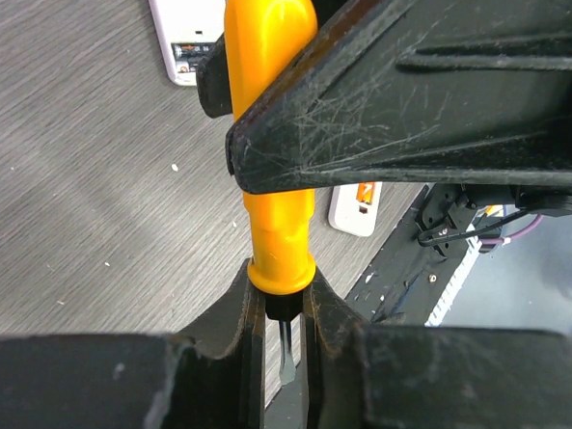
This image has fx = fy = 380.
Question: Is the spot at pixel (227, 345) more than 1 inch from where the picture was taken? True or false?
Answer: true

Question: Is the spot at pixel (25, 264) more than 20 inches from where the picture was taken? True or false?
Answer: false

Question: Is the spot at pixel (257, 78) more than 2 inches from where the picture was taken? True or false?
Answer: true

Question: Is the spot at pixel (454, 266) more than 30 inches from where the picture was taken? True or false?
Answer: false

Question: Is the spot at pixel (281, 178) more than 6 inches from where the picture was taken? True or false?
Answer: false

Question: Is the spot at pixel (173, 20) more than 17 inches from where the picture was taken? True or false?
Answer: false

